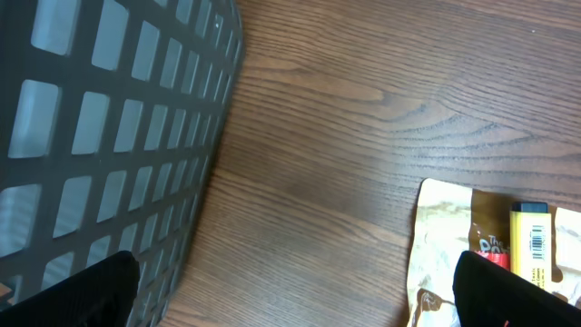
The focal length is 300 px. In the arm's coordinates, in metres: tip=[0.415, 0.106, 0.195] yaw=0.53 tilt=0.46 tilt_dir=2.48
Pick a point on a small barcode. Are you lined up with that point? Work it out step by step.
Small barcode: pixel (537, 232)
Spot straight below the gripper: (327, 192)
Offset right in the image ≈ 0.161 m
Offset up in the image ≈ -0.021 m
Image right, in the arm's axes = (cos(yaw), sin(yaw)) = (cos(0.53), sin(0.53)) = (0.863, 0.506)
Image up, in the arm's axes = (-sin(yaw), cos(yaw)) = (-0.506, 0.863)
Move = offset right × image right + offset up × image up = 0.161 × (0.863, 0.506) + (-0.021) × (-0.506, 0.863) = (0.150, 0.063) m
New position = tip + move = (0.415, 0.106) + (0.150, 0.063) = (0.565, 0.169) m
Distance to move = √(0.150² + 0.063²) = 0.163 m
Lined up (within 0.02 m)? 0.163 ≥ 0.02, so no
